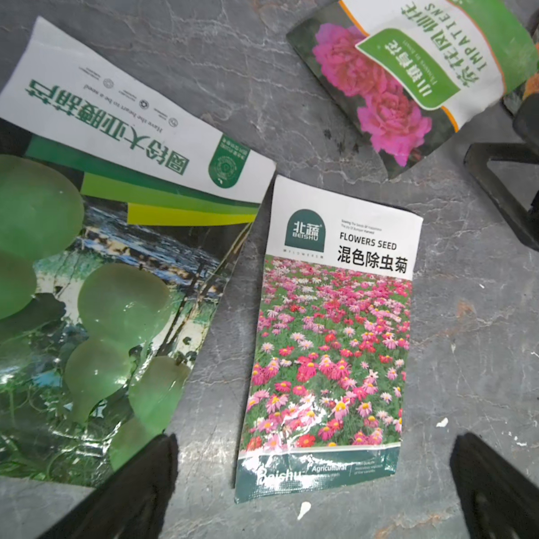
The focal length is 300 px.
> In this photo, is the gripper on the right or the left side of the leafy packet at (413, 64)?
Left.
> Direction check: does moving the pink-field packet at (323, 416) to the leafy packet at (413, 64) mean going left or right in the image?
Right.
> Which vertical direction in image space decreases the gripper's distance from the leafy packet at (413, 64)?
Up.
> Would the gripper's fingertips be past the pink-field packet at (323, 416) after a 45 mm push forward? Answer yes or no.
No.
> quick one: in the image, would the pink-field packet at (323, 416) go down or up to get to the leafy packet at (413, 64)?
Up.
